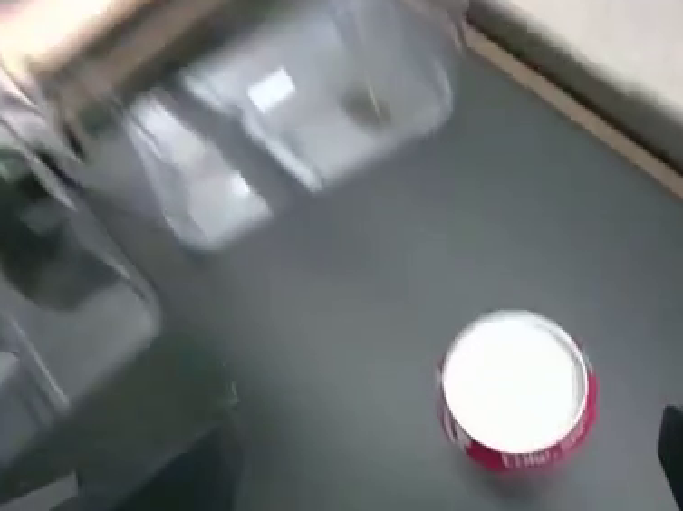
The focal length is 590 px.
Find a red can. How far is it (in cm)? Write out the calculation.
Location: (515, 372)
Edges: (511, 312), (524, 467)
Size in the image = √((524 − 511)² + (467 − 312)²) = 156 px
Actual size ≈ 6.0 cm
Distance from the camera = focal length × actual size ÷ size in the image = 590 × 6.0 ÷ 156 = 22.7 cm
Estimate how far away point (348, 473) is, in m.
0.348
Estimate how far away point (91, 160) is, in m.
0.453
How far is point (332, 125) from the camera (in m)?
0.430
